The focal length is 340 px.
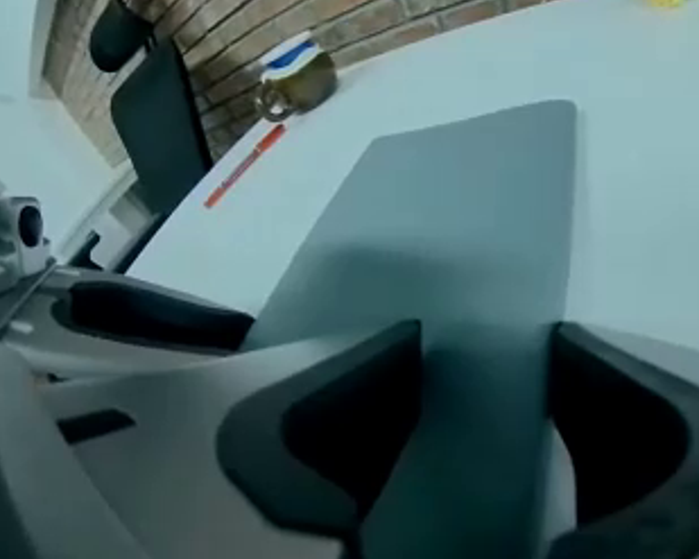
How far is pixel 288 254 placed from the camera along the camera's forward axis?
245 millimetres

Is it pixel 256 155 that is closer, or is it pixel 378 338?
pixel 378 338

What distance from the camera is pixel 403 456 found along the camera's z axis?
120 mm

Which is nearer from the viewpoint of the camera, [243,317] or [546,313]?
[546,313]

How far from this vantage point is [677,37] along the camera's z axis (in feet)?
0.391

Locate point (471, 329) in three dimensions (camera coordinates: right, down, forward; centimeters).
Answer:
(4.0, 1.9, 11.8)

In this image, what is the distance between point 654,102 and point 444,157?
0.125 meters

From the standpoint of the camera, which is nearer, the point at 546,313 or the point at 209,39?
the point at 546,313

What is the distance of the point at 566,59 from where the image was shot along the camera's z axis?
0.183 m

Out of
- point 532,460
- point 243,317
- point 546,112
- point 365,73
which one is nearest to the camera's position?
point 532,460

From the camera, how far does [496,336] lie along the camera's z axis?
0.112 metres

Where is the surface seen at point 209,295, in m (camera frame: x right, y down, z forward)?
(-0.106, 0.015, 0.281)

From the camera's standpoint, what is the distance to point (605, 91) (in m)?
0.143

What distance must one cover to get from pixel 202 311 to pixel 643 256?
20.4 centimetres

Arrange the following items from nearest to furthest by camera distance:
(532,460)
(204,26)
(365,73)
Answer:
1. (532,460)
2. (365,73)
3. (204,26)

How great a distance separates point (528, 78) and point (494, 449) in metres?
0.239

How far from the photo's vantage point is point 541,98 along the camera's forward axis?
6.96 inches

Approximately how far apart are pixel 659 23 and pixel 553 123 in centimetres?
18.1

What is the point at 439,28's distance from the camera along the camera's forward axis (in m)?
0.463

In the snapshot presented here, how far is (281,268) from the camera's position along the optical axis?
9.49 inches

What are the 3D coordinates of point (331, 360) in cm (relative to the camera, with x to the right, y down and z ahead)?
(-0.4, 1.8, 8.4)

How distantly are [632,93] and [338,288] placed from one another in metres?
0.194

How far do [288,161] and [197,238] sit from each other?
0.397 feet
